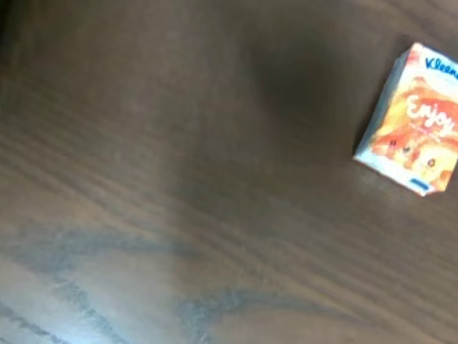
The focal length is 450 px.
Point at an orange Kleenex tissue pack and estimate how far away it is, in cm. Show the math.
Position in the image: (435, 90)
Edge pixels: (396, 181), (449, 59)
Apparent size = √((449 − 396)² + (181 − 59)²) = 133 px
Real size ≈ 7.5 cm
Depth = focal length × real size / apparent size = 450 × 7.5 / 133 = 25.4 cm
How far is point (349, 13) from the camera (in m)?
0.285
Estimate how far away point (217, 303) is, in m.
0.265
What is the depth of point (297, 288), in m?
0.268
